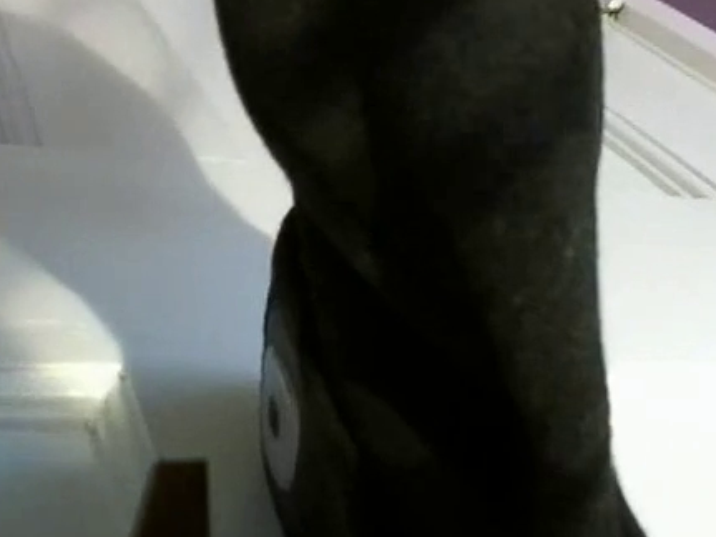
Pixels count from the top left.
The additional distance from the camera to the point at <25, 25>, beyond the point at <298, 469>, is 15.6 in.
Comparing how far the point at <55, 426> and the point at <382, 72> are from the camera, the nearer is the point at <382, 72>.
The point at <72, 359> appears at a camera distance of 15.1 in.
The point at <567, 243> lies at roughly 8.1 in from the camera.
The distance between the lens and the point at <97, 32> is 28.1 in.
distance from the point at <382, 72> to the point at <72, 359> is roughly 8.1 in
